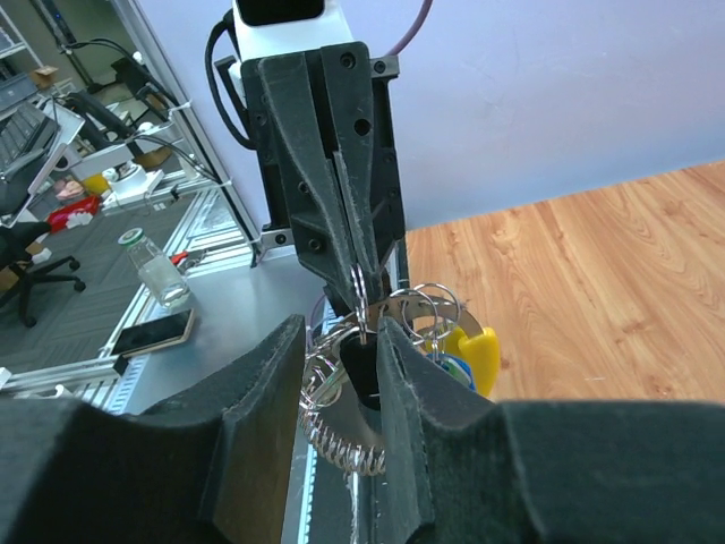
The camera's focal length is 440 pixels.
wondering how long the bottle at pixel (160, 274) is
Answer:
The overall length of the bottle at pixel (160, 274) works out to 17.5 cm.
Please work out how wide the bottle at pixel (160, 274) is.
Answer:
A gripper closing on the bottle at pixel (160, 274) needs an opening of about 6.5 cm.
